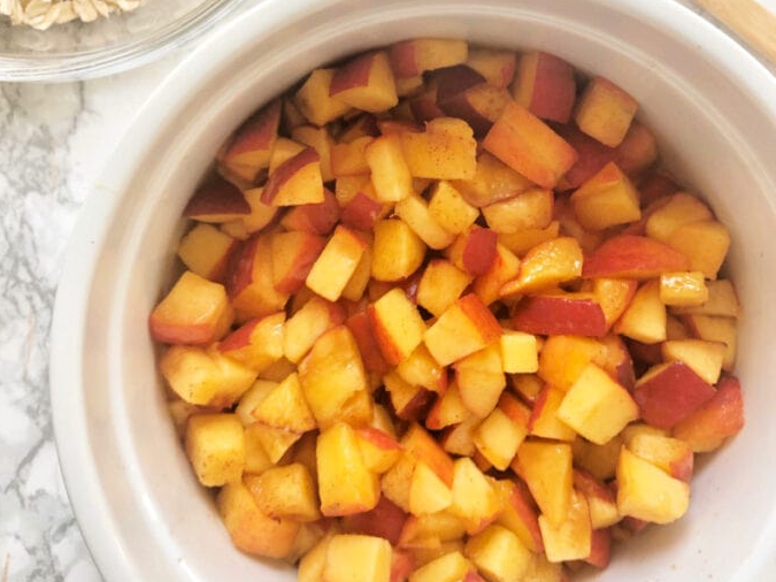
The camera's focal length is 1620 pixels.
[INFO] true length of the peach chunk with red skin at (529, 146): 27 mm
[INFO] true width of the peach chunk with red skin at (529, 146): 17 mm
[INFO] range to the pile of diced peaches at (446, 330): 496 mm
[INFO] longest extent of the diced peach at (632, 258): 32 mm
[INFO] the peach chunk with red skin at (529, 146) to the diced peach at (632, 258) dist: 47 mm
